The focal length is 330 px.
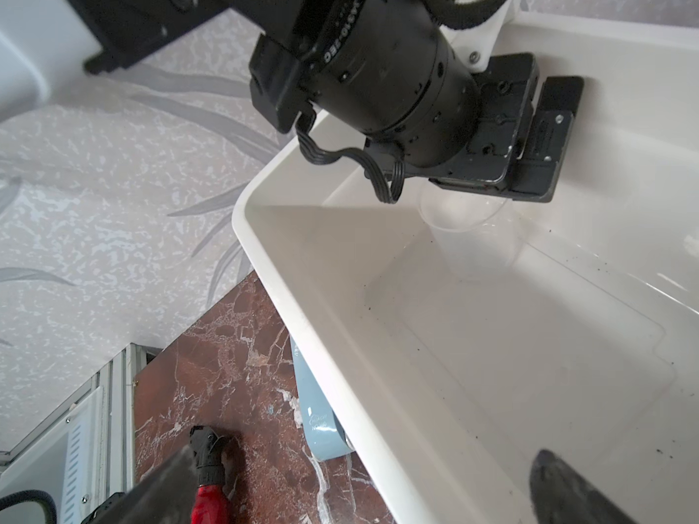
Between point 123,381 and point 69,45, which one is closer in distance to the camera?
point 69,45

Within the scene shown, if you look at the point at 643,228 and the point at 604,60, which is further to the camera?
the point at 643,228

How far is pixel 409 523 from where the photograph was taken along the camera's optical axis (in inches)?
4.55

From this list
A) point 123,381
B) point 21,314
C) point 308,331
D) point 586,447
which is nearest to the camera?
point 308,331

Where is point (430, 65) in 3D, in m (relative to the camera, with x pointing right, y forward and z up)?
(0.035, 0.147, 0.080)

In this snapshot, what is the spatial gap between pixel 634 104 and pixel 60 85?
0.850 ft

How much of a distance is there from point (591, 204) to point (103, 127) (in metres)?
0.498

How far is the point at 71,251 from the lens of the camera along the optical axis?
0.450 meters

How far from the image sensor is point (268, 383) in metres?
0.393

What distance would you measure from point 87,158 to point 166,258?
157 millimetres

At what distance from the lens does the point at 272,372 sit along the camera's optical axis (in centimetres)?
39.7

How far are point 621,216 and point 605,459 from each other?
162 millimetres

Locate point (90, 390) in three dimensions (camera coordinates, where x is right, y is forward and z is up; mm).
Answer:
(-430, 559, -200)

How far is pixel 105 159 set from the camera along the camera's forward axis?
40.9cm

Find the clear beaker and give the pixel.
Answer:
(471, 232)

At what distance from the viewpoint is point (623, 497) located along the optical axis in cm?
20.8

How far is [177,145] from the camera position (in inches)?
17.05

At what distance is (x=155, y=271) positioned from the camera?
20.28 inches
